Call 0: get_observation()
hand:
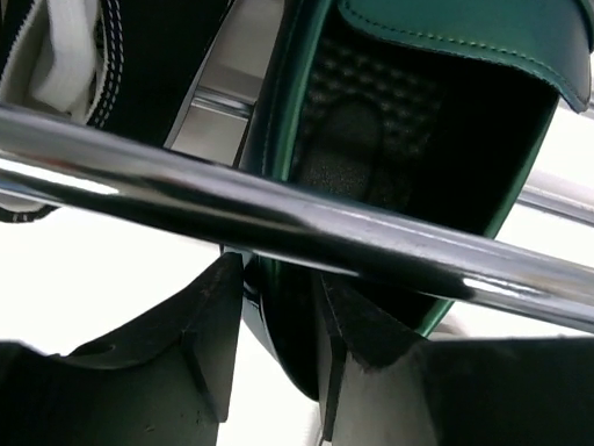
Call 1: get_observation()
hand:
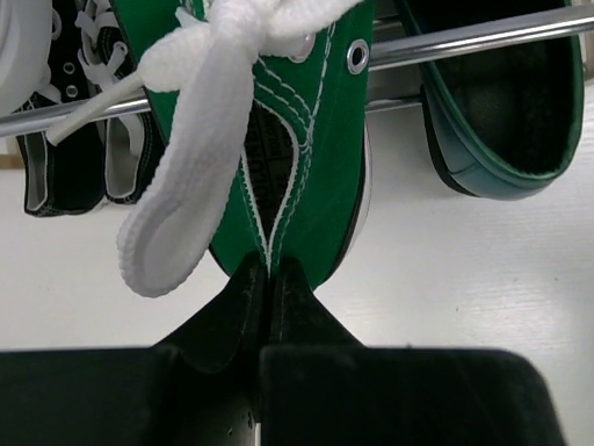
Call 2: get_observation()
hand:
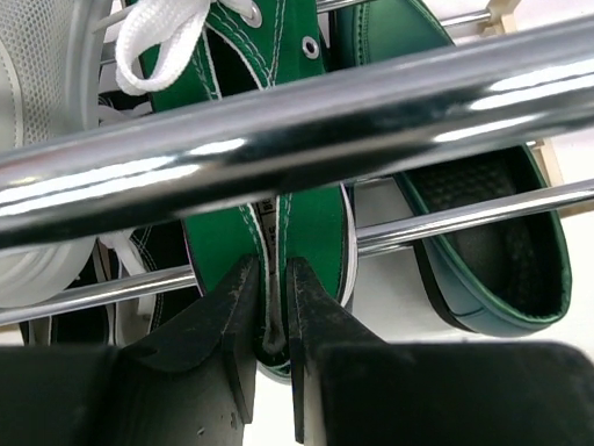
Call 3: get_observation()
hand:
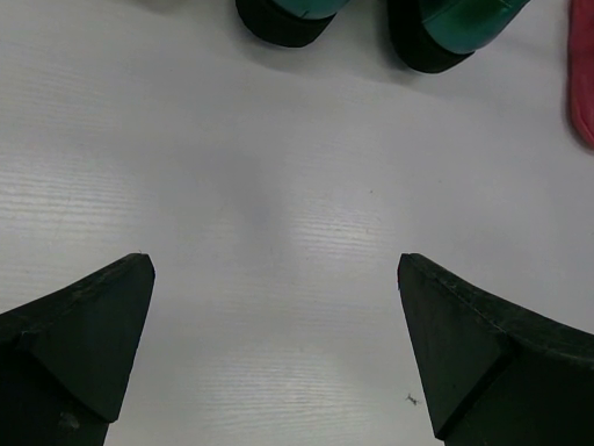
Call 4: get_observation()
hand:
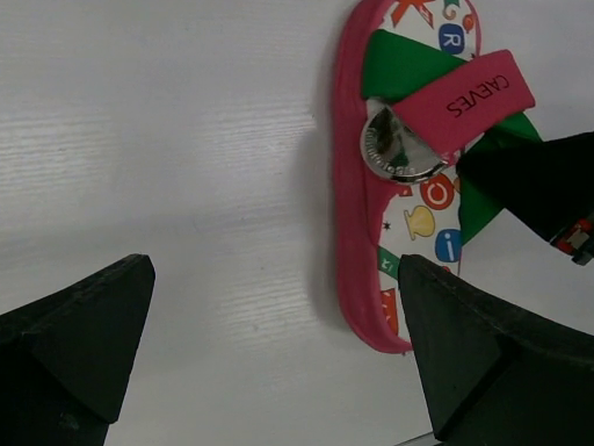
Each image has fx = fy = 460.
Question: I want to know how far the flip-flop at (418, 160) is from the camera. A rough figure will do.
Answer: approx. 26 centimetres

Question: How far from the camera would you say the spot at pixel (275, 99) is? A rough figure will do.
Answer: approx. 30 centimetres

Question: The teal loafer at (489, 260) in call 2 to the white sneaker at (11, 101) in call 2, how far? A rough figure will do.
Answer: approx. 25 centimetres

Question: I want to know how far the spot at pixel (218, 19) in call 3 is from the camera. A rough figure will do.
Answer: approx. 36 centimetres

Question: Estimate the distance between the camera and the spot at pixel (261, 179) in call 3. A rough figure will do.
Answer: approx. 36 centimetres

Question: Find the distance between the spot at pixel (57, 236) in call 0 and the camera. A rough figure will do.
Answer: approx. 24 centimetres

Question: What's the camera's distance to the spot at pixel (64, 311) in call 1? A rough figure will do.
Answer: approx. 43 centimetres

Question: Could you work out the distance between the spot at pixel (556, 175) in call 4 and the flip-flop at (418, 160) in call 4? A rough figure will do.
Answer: approx. 8 centimetres

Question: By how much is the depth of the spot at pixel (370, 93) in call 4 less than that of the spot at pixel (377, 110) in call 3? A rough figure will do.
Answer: 13 centimetres

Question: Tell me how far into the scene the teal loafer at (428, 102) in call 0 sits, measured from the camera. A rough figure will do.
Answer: approx. 23 centimetres

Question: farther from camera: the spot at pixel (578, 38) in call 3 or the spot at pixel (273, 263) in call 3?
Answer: the spot at pixel (578, 38) in call 3

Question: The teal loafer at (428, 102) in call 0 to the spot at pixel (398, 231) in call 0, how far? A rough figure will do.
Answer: approx. 15 centimetres

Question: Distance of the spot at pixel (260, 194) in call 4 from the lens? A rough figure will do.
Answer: approx. 30 centimetres

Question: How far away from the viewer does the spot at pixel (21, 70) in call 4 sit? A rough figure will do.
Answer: approx. 24 centimetres

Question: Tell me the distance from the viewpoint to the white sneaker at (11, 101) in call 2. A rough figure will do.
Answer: approx. 15 centimetres

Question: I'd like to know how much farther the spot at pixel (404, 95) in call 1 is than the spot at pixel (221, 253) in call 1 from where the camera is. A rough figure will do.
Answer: approx. 21 centimetres

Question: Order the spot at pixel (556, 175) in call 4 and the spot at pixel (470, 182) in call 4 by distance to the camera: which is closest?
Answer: the spot at pixel (556, 175) in call 4

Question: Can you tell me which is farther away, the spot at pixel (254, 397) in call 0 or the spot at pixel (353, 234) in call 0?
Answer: the spot at pixel (254, 397) in call 0

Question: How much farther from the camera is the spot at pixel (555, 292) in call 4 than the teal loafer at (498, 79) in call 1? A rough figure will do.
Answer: 17 centimetres

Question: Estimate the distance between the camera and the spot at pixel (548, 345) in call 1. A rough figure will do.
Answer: approx. 36 centimetres

